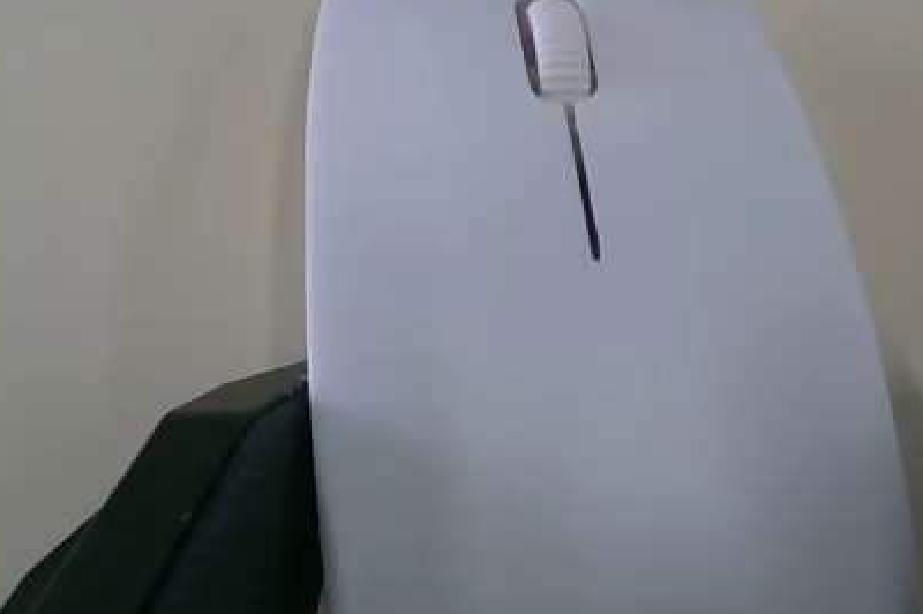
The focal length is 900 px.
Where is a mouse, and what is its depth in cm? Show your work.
Location: (621, 545)
Endpoints: (311, 425), (884, 381)
Size in pixels = √((884 − 311)² + (425 − 381)²) = 575 px
Physical size ≈ 5.6 cm
Distance = focal length × physical size / size in pixels = 900 × 5.6 / 575 = 8.8 cm
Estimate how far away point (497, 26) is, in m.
0.112
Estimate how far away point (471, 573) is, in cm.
7.8
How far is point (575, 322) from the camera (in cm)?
8.9
